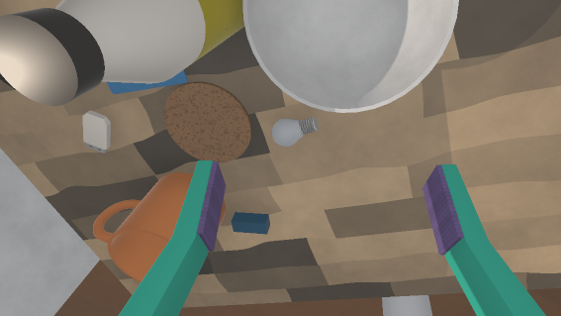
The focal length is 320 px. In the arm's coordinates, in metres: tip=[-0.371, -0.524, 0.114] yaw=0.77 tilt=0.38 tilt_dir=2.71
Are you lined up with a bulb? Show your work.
Bulb: pixel (293, 130)
Where the gripper would land: (341, 59)
Gap right in the picture ≈ -0.037 m
Gap up in the picture ≈ -0.064 m
Picture right, in the arm's axes = (cos(yaw), sin(yaw)) = (cos(0.77), sin(0.77)) = (0.718, 0.696)
Picture up, in the arm's axes = (-sin(yaw), cos(yaw)) = (-0.696, 0.718)
Move = gap right × picture right + gap up × picture up = -0.037 × (0.718, 0.696) + (-0.064) × (-0.696, 0.718) = (0.018, -0.072) m
Target = tip + move = (-0.371, -0.524) + (0.018, -0.072) = (-0.353, -0.596) m
Length of the move = √(0.018² + (-0.072)²) = 0.074 m
Lined up (within 0.02 m)? 0.074 ≥ 0.02, so no
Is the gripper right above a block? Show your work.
Block: pixel (250, 223)
Where the gripper would land: (341, 59)
Gap right in the picture ≈ -0.087 m
Gap up in the picture ≈ -0.196 m
Picture right, in the arm's axes = (cos(yaw), sin(yaw)) = (cos(0.77), sin(0.77)) = (0.718, 0.696)
Picture up, in the arm's axes = (-sin(yaw), cos(yaw)) = (-0.696, 0.718)
Move = gap right × picture right + gap up × picture up = -0.087 × (0.718, 0.696) + (-0.196) × (-0.696, 0.718) = (0.074, -0.201) m
Target = tip + move = (-0.371, -0.524) + (0.074, -0.201) = (-0.297, -0.725) m
Length of the move = √(0.074² + (-0.201)²) = 0.214 m
Lined up (within 0.02 m)? 0.214 ≥ 0.02, so no
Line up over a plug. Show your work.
Plug: pixel (96, 131)
Where the gripper would land: (341, 59)
Gap right in the picture ≈ -0.251 m
Gap up in the picture ≈ -0.094 m
Picture right, in the arm's axes = (cos(yaw), sin(yaw)) = (cos(0.77), sin(0.77)) = (0.718, 0.696)
Picture up, in the arm's axes = (-sin(yaw), cos(yaw)) = (-0.696, 0.718)
Move = gap right × picture right + gap up × picture up = -0.251 × (0.718, 0.696) + (-0.094) × (-0.696, 0.718) = (-0.115, -0.242) m
Target = tip + move = (-0.371, -0.524) + (-0.115, -0.242) = (-0.486, -0.766) m
Length of the move = √((-0.115)² + (-0.242)²) = 0.268 m
Lined up already (within 0.02 m)? 0.268 ≥ 0.02, so no
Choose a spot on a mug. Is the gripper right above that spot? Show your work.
Mug: pixel (146, 219)
Where the gripper would land: (341, 59)
Gap right in the picture ≈ -0.168 m
Gap up in the picture ≈ -0.144 m
Picture right, in the arm's axes = (cos(yaw), sin(yaw)) = (cos(0.77), sin(0.77)) = (0.718, 0.696)
Picture up, in the arm's axes = (-sin(yaw), cos(yaw)) = (-0.696, 0.718)
Move = gap right × picture right + gap up × picture up = -0.168 × (0.718, 0.696) + (-0.144) × (-0.696, 0.718) = (-0.020, -0.220) m
Target = tip + move = (-0.371, -0.524) + (-0.020, -0.220) = (-0.391, -0.744) m
Length of the move = √((-0.020)² + (-0.220)²) = 0.221 m
Lined up (within 0.02 m)? 0.221 ≥ 0.02, so no
